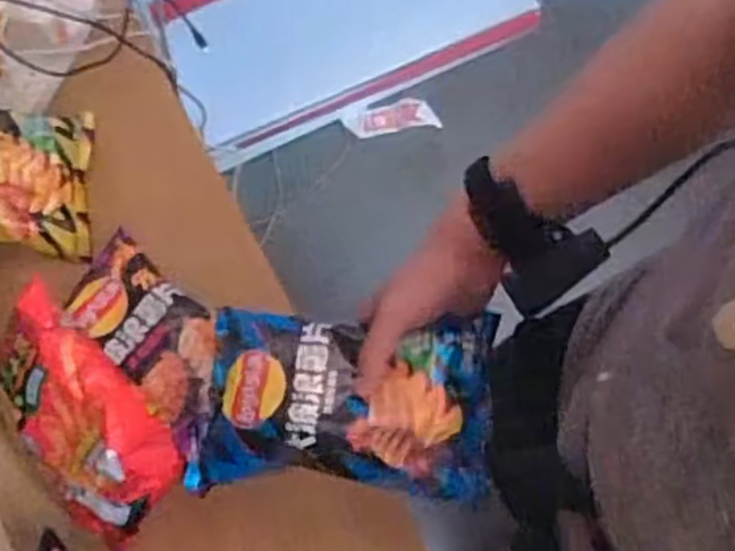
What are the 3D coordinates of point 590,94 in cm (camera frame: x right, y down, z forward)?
(13.6, -11.1, 53.3)

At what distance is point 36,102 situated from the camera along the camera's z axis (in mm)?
816

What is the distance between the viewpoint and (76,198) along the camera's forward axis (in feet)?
2.530

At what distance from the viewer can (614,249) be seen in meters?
0.570

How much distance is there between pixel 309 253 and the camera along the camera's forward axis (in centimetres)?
166.7

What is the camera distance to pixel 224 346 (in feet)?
2.088

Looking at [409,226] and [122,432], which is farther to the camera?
[409,226]

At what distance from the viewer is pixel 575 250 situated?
0.575 meters

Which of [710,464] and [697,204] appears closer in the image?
[710,464]

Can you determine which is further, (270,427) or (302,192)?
(302,192)

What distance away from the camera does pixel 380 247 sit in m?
1.716

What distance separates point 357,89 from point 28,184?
0.861 m

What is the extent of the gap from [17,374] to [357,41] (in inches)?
38.75

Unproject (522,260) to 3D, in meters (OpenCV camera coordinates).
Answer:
(0.105, -0.010, 0.586)

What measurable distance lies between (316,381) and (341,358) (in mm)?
23

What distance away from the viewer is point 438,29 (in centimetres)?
152.3

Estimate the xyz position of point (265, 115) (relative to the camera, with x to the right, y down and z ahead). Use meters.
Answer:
(-0.174, -0.271, 1.477)

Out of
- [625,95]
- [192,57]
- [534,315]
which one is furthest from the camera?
[192,57]

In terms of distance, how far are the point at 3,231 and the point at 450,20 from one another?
98.5 centimetres

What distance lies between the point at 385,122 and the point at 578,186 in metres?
1.126

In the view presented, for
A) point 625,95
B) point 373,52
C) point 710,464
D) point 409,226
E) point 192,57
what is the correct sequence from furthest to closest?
point 409,226
point 373,52
point 192,57
point 625,95
point 710,464

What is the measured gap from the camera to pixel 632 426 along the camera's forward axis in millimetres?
405

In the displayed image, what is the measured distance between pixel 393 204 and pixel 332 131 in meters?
0.192
